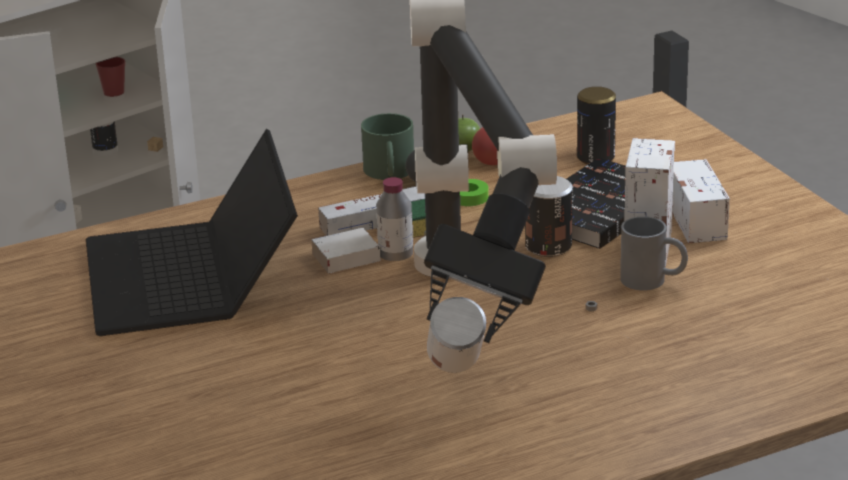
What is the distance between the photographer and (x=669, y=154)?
283.1 centimetres

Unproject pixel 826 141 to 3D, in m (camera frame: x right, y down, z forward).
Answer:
(1.151, -0.282, 5.318)

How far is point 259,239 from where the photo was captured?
9.143 feet

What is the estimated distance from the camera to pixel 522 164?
2.574 m

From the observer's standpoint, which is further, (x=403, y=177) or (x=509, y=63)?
(x=509, y=63)

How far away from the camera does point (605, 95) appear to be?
3146 millimetres

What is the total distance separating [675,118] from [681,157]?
0.524 feet

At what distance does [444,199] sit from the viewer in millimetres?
2812

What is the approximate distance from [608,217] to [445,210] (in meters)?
0.295

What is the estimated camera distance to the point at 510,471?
241.1 cm

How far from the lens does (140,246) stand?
2.955 meters

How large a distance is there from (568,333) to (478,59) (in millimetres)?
420

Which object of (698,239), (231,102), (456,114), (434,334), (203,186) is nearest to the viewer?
(434,334)

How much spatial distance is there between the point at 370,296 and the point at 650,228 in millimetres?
438

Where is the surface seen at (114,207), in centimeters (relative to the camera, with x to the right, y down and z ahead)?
(-78.4, -8.2, 471.1)

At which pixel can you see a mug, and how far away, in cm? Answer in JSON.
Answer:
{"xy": [386, 145], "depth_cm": 312.0}

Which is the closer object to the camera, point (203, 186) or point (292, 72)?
point (203, 186)

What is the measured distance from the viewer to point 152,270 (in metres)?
2.885
